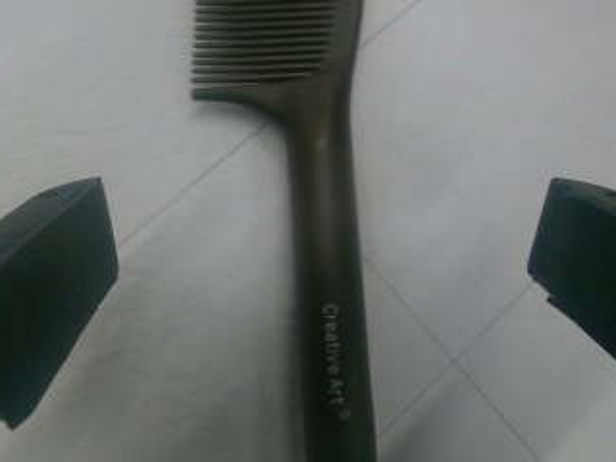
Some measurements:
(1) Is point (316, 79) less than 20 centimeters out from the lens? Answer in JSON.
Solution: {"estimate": true}
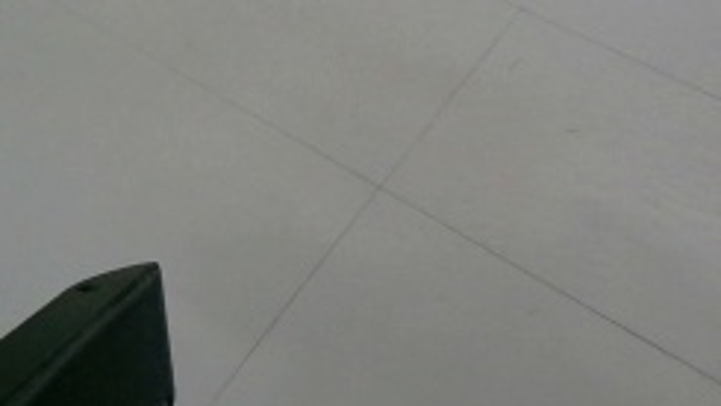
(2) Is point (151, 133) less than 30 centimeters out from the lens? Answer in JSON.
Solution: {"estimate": true}
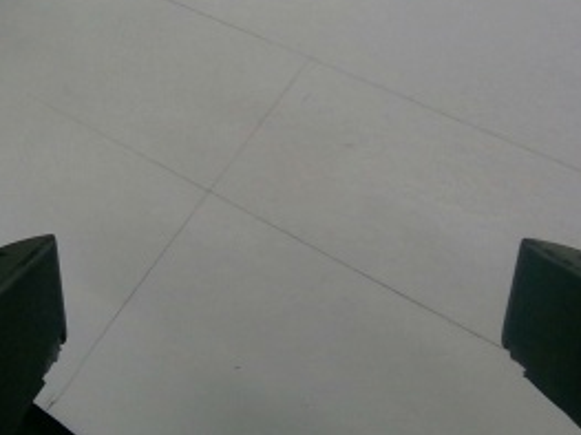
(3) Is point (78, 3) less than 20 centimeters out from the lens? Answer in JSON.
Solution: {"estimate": false}
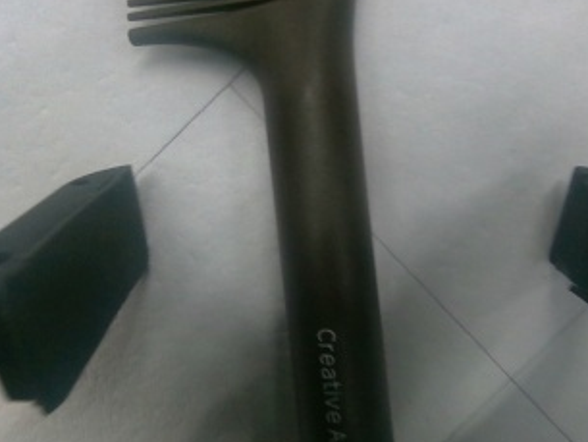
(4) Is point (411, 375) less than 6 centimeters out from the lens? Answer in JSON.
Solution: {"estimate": false}
